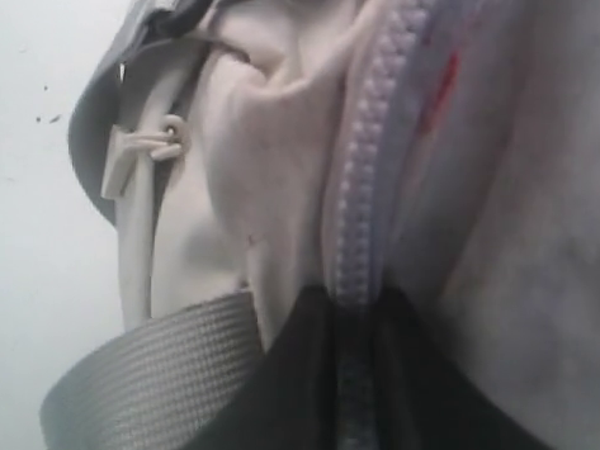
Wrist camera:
what's the gap in depth from the spot at pixel (x=331, y=356) to the spot at pixel (x=13, y=247) approximately 16.4cm
I'd like the distance from the camera to the spot at pixel (x=51, y=207). approximately 27.1cm
how far the spot at pixel (x=331, y=356) from the spot at pixel (x=74, y=12) approximately 25.9cm
Work out how far the spot at pixel (x=13, y=247) is from the spot at pixel (x=51, y=207). approximately 2.2cm
Camera-to-spot at pixel (x=8, y=321) range? approximately 25.7cm
What's the distance to the spot at pixel (x=421, y=411) from the camera position? approximately 7.8cm
how far away is the spot at pixel (x=74, y=12) from the camera in this shot approximately 30.0cm
What is the direct line distance between the spot at pixel (x=491, y=430) and the spot at pixel (x=8, y=321)? approximately 22.9cm
